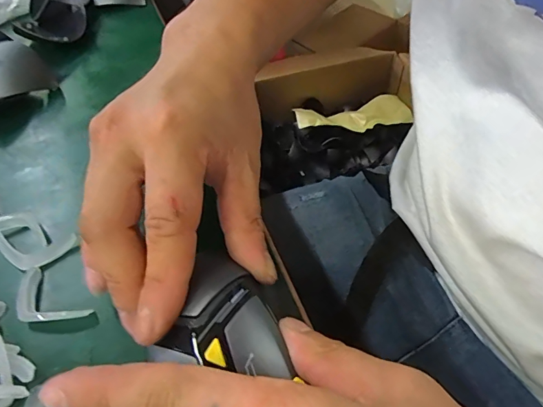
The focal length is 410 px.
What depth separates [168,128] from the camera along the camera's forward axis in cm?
18.7

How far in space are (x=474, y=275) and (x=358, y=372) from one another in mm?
144

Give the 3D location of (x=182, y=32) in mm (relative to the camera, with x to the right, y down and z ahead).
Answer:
(-54, -104, 253)

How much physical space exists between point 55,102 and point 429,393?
1.089 feet

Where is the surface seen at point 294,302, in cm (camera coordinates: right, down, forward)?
(1.3, 5.6, 23.1)

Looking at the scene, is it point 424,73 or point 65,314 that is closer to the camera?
point 65,314

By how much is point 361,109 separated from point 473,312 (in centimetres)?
71.7

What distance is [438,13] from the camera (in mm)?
286

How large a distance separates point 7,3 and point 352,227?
0.39 meters

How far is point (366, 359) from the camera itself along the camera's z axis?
166mm

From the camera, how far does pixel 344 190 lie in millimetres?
428

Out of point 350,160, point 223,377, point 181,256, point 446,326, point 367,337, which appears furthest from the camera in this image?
point 350,160

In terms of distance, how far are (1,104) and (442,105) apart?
326 mm

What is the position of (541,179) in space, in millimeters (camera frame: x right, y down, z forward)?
(158, -14, 231)

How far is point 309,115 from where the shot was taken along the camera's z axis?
2.820 ft

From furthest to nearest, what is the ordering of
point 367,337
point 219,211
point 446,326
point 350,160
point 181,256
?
point 350,160 → point 367,337 → point 446,326 → point 219,211 → point 181,256

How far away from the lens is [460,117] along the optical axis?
28.6cm

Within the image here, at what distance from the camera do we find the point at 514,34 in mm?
219

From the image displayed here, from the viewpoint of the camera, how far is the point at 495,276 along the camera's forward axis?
252 mm

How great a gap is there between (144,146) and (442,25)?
0.23m

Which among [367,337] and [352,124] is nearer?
[367,337]

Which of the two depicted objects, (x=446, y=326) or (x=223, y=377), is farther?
(x=446, y=326)

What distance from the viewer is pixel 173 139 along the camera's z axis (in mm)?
186
